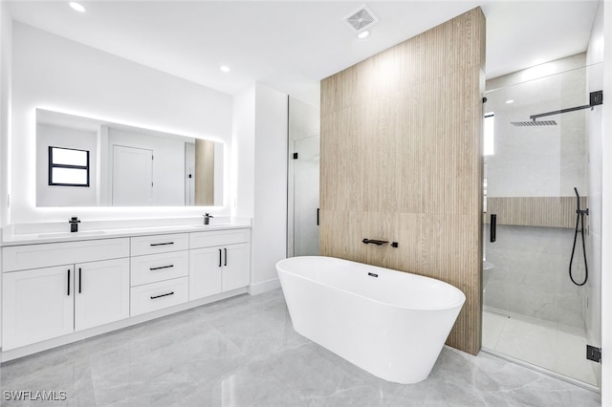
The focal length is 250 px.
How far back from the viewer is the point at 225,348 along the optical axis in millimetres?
2021

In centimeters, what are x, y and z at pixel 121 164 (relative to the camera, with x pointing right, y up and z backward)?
(-203, 43, -277)

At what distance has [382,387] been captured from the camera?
5.22 ft

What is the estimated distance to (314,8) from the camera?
1.99 m

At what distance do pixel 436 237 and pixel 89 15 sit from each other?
3.45 metres

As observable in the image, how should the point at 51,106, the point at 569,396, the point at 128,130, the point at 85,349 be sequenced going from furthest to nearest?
the point at 128,130 > the point at 51,106 > the point at 85,349 > the point at 569,396

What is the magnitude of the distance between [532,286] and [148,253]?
3471 mm

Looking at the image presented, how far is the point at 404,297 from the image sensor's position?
214cm

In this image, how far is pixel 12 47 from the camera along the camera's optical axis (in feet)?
7.09

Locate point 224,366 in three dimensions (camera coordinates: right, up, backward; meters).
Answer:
(-0.58, -1.17, -1.80)

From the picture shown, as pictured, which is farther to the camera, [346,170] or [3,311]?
[346,170]

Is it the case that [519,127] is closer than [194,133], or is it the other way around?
[519,127]

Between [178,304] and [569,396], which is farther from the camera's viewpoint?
[178,304]

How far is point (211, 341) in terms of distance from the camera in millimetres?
2119

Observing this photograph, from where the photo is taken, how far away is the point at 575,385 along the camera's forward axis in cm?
162

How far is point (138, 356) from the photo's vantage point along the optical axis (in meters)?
1.90

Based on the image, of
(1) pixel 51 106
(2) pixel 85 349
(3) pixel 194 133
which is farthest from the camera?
(3) pixel 194 133

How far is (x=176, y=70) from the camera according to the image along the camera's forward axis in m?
2.96

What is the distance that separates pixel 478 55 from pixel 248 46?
2.03 meters

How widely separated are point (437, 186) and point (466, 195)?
223 millimetres

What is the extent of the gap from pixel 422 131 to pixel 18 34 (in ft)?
11.8

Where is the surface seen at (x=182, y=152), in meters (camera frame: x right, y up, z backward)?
(-1.60, 0.66, -3.24)

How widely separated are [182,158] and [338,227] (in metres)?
2.18
